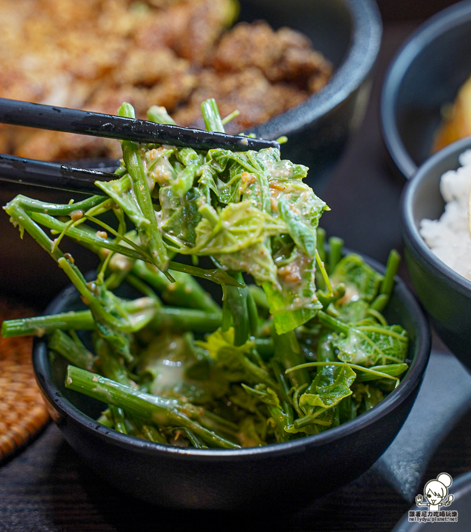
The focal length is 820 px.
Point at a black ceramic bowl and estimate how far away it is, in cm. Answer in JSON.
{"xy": [234, 465], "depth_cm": 21.3}
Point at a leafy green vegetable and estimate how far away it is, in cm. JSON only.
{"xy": [373, 345], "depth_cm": 24.4}
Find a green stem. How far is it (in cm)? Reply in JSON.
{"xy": [138, 404], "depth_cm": 23.9}
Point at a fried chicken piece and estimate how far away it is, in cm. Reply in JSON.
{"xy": [239, 98], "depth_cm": 34.3}
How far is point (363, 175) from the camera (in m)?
0.399
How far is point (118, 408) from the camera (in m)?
0.247
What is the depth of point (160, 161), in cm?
21.8
